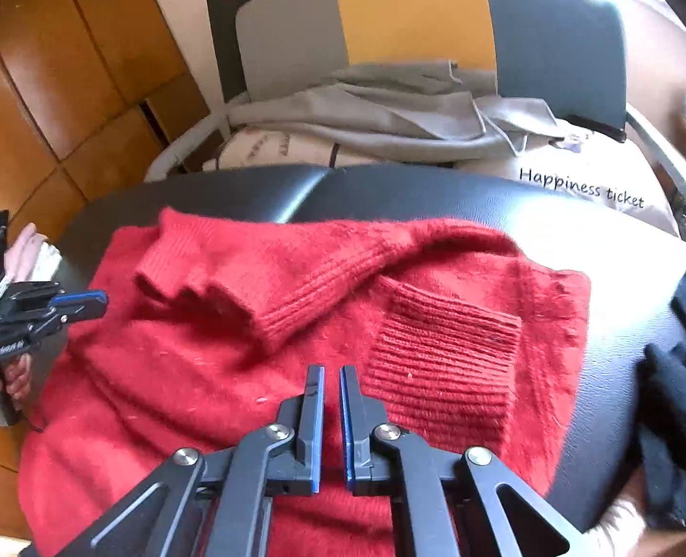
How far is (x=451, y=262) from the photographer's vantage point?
0.543 feet

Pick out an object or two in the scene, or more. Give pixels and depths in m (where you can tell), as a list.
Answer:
- grey garment [377,108]: 0.521 m
- dark garment [679,390]
- red sweater [309,295]: 0.142 m
- ribbed hem panel [444,367]: 0.122 m
- black padded seat [425,189]: 0.263 m

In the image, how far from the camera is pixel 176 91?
3.277 feet

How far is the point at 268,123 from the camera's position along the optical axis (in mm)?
644

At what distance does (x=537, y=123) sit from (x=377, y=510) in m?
0.608

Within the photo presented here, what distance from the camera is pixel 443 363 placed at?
0.408 feet

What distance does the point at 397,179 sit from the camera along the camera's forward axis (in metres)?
0.281

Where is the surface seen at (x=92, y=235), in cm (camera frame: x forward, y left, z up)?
(44.3, 51.6, 9.9)

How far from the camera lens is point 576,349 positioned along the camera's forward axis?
11.4cm

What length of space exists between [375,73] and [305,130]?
22.2cm

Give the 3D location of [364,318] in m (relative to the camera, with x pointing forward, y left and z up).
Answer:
(0.149, -0.011, -0.020)

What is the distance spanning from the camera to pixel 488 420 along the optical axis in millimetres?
99

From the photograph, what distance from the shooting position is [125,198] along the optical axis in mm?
495

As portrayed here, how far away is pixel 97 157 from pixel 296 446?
1.244 m

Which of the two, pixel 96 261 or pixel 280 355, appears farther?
pixel 96 261

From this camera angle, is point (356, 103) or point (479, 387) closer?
point (479, 387)

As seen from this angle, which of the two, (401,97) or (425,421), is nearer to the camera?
(425,421)

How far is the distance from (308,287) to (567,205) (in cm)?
25.4
